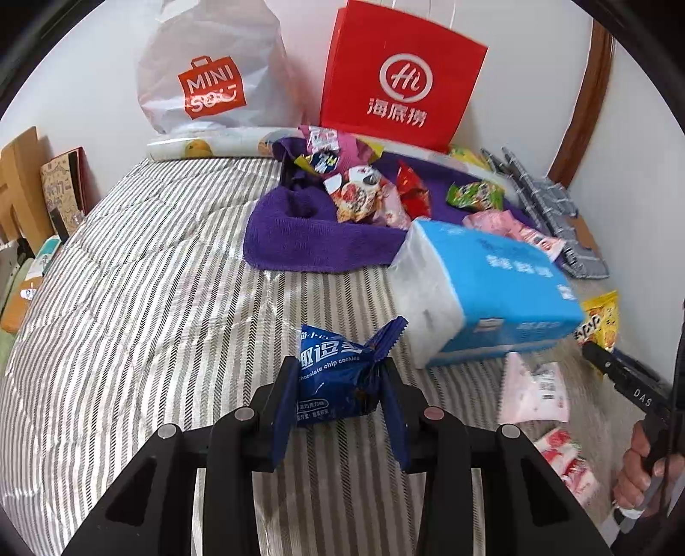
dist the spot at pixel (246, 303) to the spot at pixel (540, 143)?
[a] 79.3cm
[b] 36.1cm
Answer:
a
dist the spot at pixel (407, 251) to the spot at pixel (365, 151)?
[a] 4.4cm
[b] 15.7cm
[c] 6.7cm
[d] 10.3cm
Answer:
b
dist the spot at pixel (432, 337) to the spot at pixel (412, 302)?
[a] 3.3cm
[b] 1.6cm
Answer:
a
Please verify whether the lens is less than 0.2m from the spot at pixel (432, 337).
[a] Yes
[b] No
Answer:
a
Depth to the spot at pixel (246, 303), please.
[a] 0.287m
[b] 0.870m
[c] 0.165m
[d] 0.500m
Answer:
c
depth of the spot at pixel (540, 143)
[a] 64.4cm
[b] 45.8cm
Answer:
b
